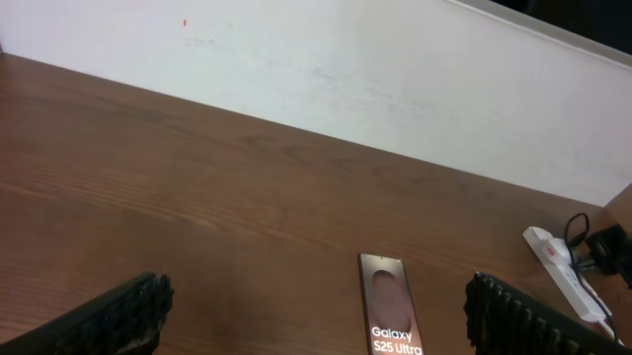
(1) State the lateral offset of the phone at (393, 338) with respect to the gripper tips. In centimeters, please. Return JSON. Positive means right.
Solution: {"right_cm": 10.0}
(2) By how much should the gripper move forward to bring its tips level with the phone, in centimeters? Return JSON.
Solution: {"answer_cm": 21.6}
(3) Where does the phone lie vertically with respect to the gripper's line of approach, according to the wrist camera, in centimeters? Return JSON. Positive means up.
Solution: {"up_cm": -30.6}
